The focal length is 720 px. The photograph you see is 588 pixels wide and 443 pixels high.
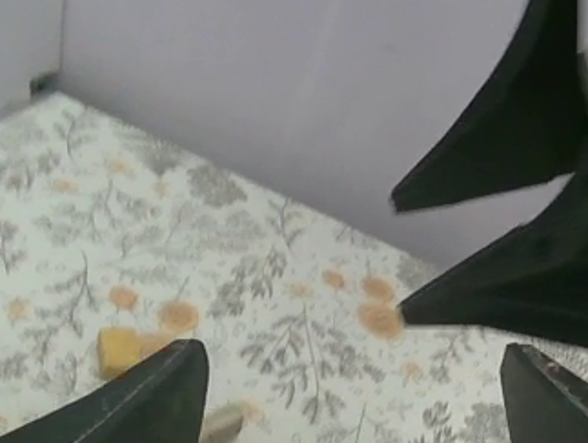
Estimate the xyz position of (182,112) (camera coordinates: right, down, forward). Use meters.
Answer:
(-0.106, -0.104, 0.712)

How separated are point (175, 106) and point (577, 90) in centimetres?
51.8

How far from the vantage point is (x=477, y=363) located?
55.0 centimetres

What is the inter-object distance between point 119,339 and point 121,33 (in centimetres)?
35.9

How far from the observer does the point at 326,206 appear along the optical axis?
0.704 m

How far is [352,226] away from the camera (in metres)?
0.703

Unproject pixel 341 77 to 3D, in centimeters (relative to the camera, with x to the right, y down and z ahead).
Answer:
(4.3, -12.7, 64.6)

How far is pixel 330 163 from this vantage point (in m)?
0.684

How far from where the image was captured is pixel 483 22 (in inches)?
23.07

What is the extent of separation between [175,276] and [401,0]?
0.960ft

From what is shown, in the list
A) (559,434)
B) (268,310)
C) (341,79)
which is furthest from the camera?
(341,79)

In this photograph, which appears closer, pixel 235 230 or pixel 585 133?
pixel 585 133

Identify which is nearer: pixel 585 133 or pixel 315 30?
pixel 585 133

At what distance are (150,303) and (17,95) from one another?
31.0 cm

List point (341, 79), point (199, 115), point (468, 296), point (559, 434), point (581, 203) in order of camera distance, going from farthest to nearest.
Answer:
point (199, 115) → point (341, 79) → point (468, 296) → point (581, 203) → point (559, 434)

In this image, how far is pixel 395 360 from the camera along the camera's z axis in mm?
524

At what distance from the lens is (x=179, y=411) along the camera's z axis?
12.7 centimetres

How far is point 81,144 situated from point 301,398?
0.311m

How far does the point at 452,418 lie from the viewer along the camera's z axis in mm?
489

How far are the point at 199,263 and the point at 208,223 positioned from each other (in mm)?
56

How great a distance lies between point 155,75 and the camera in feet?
2.317

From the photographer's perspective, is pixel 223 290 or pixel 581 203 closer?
pixel 581 203

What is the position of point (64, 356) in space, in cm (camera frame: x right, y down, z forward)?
(-13.8, 8.2, 44.0)
